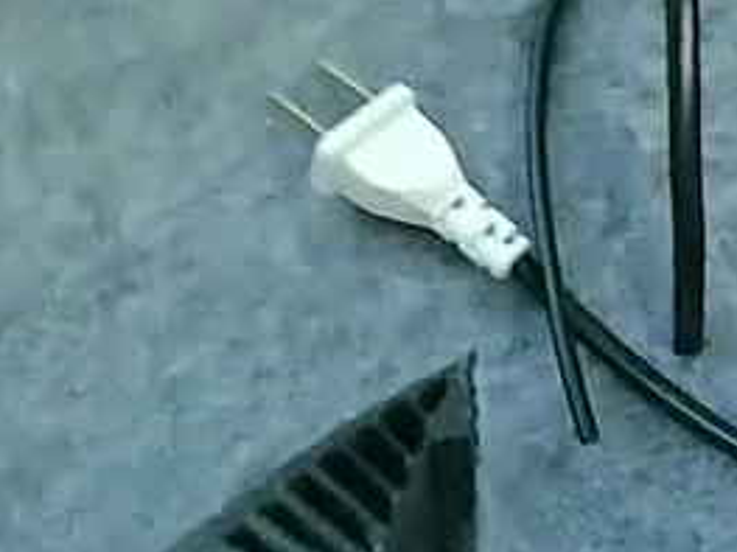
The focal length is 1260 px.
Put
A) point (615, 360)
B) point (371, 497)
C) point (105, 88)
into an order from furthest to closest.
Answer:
1. point (105, 88)
2. point (615, 360)
3. point (371, 497)

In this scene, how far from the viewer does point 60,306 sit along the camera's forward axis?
0.258 metres

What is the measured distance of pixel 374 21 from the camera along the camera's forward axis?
0.246m

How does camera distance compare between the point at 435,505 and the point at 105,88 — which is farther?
the point at 105,88

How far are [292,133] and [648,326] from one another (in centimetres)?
8.0

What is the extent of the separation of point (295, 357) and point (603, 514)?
64mm

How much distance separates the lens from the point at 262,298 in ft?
0.792

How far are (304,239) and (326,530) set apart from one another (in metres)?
0.138

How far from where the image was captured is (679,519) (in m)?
0.204

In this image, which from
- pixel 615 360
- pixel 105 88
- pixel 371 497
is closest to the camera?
pixel 371 497

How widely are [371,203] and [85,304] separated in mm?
62

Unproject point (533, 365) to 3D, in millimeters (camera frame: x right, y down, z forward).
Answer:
(29, 16, 219)

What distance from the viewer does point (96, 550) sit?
24.3cm

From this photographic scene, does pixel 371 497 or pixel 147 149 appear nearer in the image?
pixel 371 497

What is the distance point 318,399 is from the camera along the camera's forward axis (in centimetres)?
23.3

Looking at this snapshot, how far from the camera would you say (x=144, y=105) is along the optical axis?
0.858ft

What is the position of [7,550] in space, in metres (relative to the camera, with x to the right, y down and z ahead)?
(-0.067, 0.051, 0.251)

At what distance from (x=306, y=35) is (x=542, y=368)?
0.272ft

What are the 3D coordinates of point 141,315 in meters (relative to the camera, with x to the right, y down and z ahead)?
(-0.043, 0.007, 0.251)

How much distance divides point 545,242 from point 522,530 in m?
0.049

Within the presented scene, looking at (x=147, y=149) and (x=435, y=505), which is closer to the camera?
(x=435, y=505)

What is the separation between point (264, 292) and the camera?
0.242 m

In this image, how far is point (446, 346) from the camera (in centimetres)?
22.6
